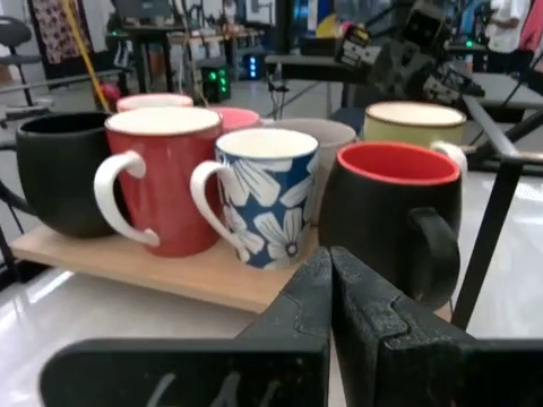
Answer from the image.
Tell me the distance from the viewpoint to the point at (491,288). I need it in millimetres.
I'd say 368 millimetres.

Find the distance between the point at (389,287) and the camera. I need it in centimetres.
I'd estimate 7.8 centimetres.

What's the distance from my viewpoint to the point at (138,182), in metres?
Maybe 0.311 metres.

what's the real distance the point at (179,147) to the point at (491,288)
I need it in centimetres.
Just about 34.0 centimetres.

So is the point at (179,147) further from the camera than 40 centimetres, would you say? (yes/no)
no

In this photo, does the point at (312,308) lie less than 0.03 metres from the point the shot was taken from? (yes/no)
no

